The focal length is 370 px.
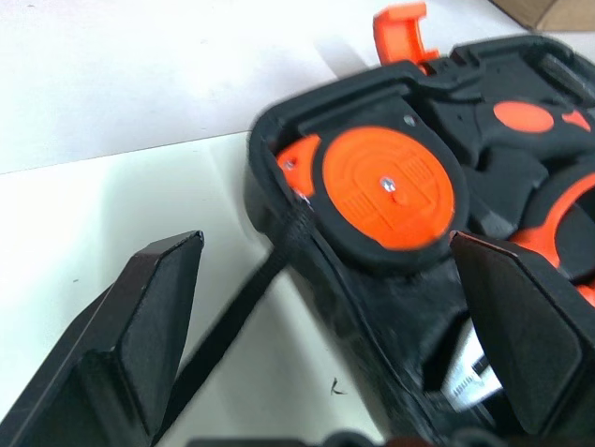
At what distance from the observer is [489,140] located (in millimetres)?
155

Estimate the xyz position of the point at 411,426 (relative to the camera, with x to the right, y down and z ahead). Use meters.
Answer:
(0.030, 0.053, 0.095)

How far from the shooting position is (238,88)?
0.200 m

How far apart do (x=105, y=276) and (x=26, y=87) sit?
11.2cm

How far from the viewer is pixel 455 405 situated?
3.86 inches

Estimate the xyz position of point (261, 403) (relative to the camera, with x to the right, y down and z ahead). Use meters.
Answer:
(-0.010, 0.052, 0.107)

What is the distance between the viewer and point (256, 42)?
23.0 centimetres

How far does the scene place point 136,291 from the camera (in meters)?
0.067

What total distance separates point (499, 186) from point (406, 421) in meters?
0.095

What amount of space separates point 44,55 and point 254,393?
0.628 feet

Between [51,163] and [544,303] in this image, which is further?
[51,163]

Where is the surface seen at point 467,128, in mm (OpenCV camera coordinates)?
(72, -40, 156)

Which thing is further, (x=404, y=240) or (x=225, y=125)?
(x=225, y=125)

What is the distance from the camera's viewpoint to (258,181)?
11.7cm

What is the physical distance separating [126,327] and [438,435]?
82 millimetres

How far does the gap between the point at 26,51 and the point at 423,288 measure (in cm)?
21.5

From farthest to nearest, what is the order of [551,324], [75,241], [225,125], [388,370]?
[225,125] → [75,241] → [388,370] → [551,324]

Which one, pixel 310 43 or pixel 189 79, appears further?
pixel 310 43

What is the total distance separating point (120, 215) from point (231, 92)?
0.095 meters

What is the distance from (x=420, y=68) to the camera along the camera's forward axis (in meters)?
0.166

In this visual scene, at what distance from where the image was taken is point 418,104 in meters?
0.164

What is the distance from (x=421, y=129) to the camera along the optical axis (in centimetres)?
14.3

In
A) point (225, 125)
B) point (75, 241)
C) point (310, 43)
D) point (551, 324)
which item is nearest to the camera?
point (551, 324)
